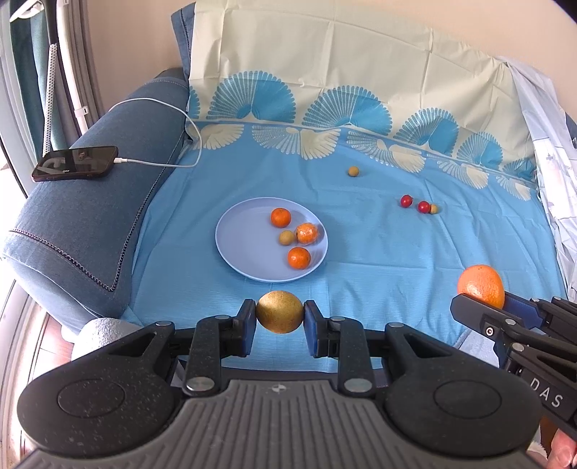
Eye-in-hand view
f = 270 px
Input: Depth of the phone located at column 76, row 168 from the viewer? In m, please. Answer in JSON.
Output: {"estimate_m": 0.326}
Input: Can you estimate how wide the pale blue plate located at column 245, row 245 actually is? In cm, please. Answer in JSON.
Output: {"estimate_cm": 20.0}
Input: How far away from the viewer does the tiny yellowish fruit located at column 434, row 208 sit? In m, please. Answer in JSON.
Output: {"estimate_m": 0.586}
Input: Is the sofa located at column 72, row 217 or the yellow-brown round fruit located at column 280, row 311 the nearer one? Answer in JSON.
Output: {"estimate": "yellow-brown round fruit"}
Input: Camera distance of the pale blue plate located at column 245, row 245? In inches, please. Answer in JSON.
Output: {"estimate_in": 18.6}
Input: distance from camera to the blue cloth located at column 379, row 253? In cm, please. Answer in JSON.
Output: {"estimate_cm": 49.7}
